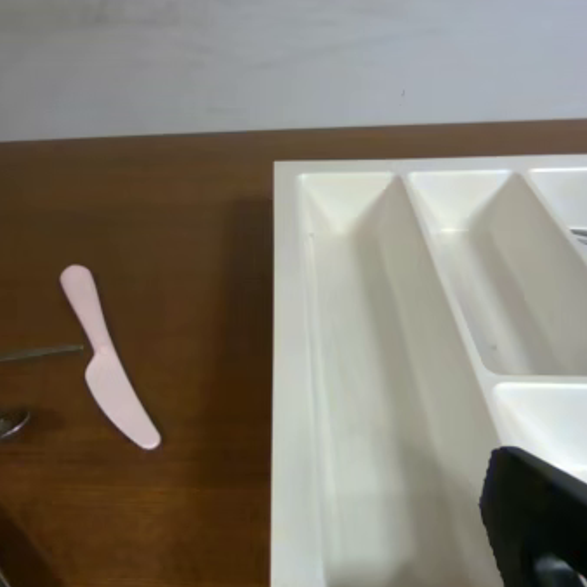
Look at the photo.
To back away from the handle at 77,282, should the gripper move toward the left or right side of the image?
right

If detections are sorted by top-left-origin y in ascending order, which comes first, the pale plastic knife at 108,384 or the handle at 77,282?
the handle

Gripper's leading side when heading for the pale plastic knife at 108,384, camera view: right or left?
left

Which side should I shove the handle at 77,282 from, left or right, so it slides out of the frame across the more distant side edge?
left

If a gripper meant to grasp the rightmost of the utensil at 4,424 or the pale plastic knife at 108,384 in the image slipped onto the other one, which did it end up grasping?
the utensil

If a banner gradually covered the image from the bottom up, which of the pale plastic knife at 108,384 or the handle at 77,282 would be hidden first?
the pale plastic knife

